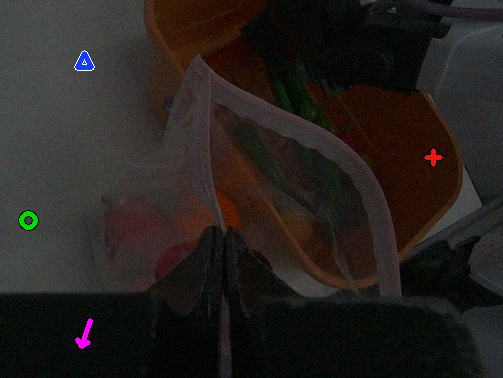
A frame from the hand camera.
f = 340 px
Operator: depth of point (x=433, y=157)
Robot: Roughly 448 mm.
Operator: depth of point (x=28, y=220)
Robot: Roughly 378 mm.
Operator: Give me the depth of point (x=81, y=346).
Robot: Roughly 30 mm.
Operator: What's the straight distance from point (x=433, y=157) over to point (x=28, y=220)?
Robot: Roughly 501 mm.
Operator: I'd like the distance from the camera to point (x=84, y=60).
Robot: Roughly 448 mm.
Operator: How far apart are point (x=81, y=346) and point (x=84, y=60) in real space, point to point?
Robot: Roughly 505 mm.
